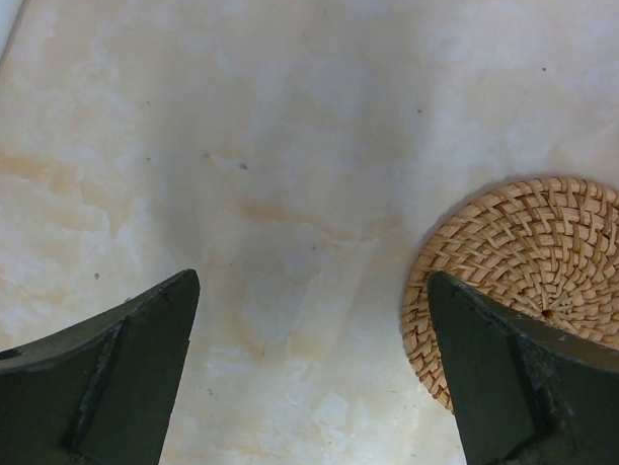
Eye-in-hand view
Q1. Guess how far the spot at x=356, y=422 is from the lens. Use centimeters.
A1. 17.1 centimeters from the camera.

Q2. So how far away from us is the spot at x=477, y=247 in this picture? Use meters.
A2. Maybe 0.147 meters.

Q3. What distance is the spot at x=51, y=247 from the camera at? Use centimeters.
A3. Somewhere near 16.0 centimeters.

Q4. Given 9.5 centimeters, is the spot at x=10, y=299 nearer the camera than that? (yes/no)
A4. no

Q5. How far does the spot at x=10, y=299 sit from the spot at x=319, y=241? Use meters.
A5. roughly 0.133 meters

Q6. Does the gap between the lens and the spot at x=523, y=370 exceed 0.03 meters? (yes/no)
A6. yes

